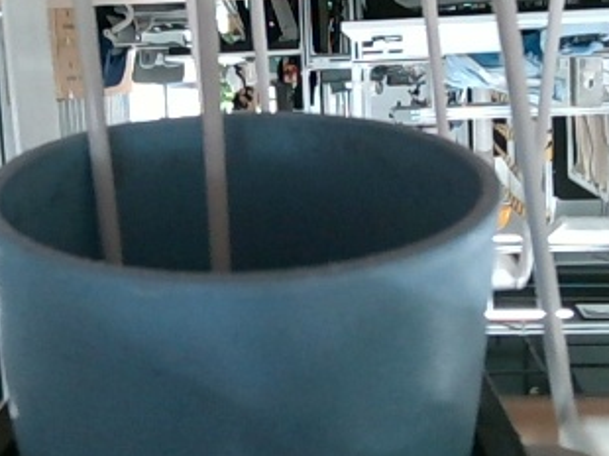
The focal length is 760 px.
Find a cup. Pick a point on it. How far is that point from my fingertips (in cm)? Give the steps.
Where the fingertips would meet: pixel (260, 414), depth ≈ 16.4 cm
Cup: pixel (246, 374), depth ≈ 8.3 cm
Ahead = object depth - fingertip depth = 8.3 - 16.4 = -8.1 cm
Right of the fingertips ≈ 0.4 cm
Down from the fingertips ≈ -3.5 cm
Straight-line distance = sqrt(ahead^2 + right^2 + down^2) = sqrt((-8.1)^2 + 0.4^2 + (-3.5)^2) = 8.8 cm
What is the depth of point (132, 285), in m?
0.08
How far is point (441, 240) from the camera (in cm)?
9.1
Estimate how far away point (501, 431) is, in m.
0.12
